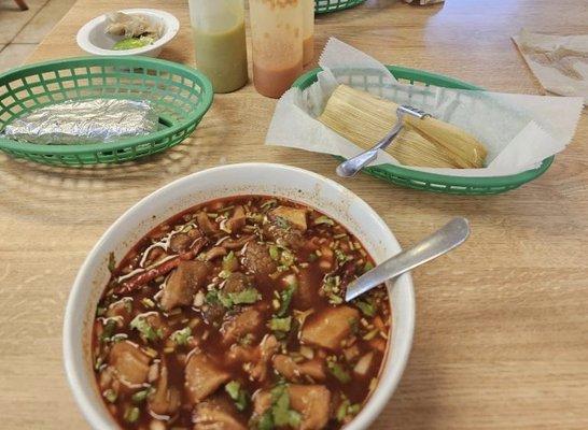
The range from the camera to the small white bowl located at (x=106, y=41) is 80 cm.
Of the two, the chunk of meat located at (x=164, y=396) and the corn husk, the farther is the corn husk.
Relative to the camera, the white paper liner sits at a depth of 68 cm.
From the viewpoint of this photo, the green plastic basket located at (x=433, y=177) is 60 cm away.
